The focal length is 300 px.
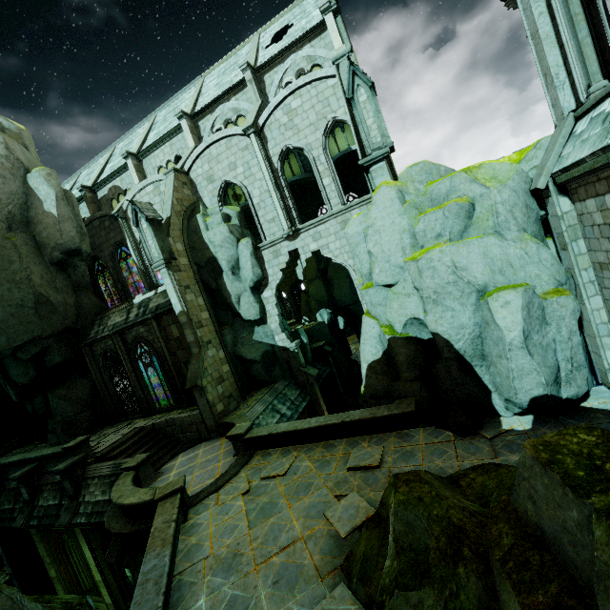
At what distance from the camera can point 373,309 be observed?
1189cm

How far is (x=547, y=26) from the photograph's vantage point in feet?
25.2

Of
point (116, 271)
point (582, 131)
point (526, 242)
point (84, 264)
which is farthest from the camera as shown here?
point (116, 271)

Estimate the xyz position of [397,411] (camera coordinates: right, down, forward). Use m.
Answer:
(3.20, 3.66, 10.49)

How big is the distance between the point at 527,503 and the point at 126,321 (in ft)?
67.6

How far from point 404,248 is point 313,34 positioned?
685 inches

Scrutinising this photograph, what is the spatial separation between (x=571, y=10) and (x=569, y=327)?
7358 mm

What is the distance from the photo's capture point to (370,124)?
37.7 feet

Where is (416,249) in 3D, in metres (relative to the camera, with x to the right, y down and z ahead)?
(3.77, -1.88, 10.27)

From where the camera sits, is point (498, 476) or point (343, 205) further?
point (343, 205)

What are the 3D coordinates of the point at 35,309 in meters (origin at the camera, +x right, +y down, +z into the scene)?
(-15.99, 0.25, 18.11)

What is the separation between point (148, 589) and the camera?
6.81 m

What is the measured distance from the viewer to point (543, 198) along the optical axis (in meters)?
8.69

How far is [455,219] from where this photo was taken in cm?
901

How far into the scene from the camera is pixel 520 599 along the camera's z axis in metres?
3.18

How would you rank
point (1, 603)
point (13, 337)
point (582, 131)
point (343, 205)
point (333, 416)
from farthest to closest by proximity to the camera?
point (13, 337)
point (343, 205)
point (333, 416)
point (582, 131)
point (1, 603)

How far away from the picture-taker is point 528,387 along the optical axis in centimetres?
802

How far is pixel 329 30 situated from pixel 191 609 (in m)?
25.6

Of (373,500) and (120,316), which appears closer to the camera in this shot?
(373,500)

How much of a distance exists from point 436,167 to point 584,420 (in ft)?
29.0

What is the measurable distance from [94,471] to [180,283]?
10069mm

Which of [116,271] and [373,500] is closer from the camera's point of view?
[373,500]

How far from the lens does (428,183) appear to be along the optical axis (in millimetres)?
10508
